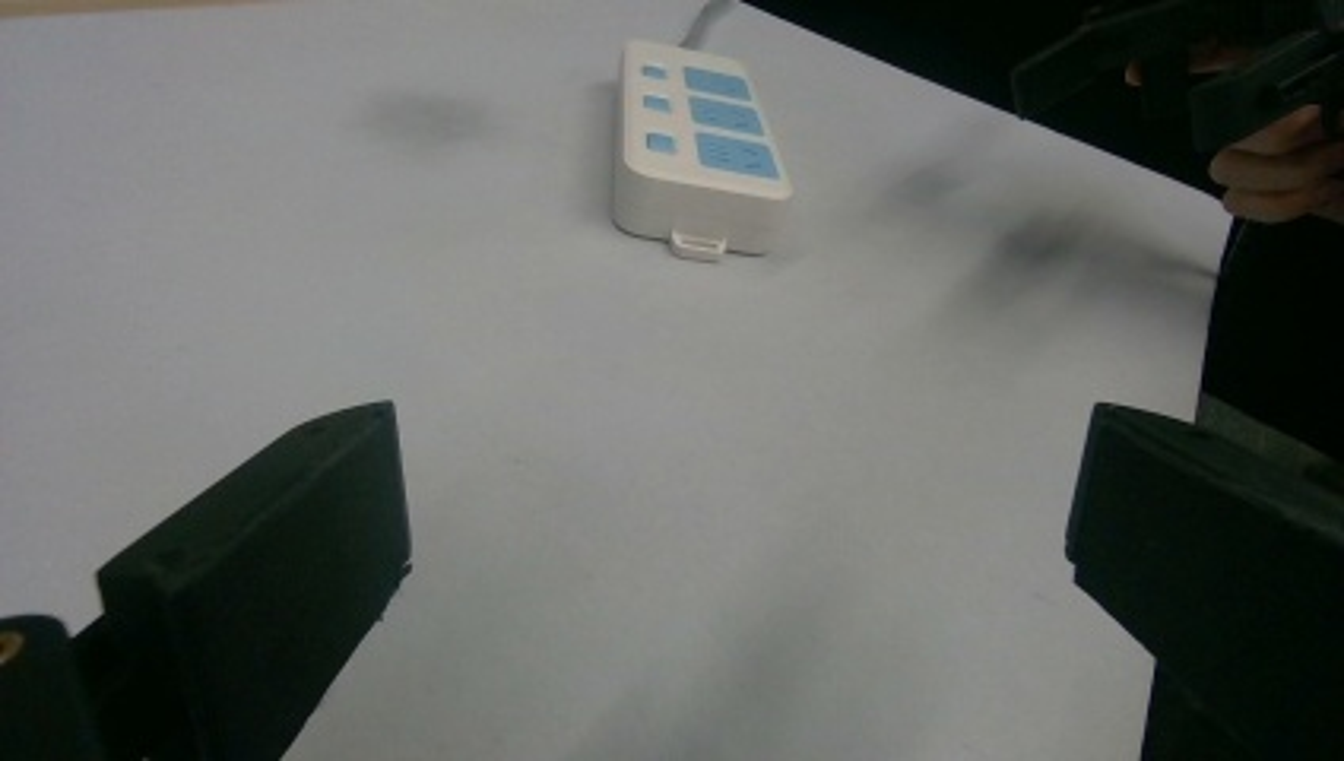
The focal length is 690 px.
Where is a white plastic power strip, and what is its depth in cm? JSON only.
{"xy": [702, 195], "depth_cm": 27.2}
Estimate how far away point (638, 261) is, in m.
0.27
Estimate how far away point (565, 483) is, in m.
0.19
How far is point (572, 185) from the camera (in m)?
0.31
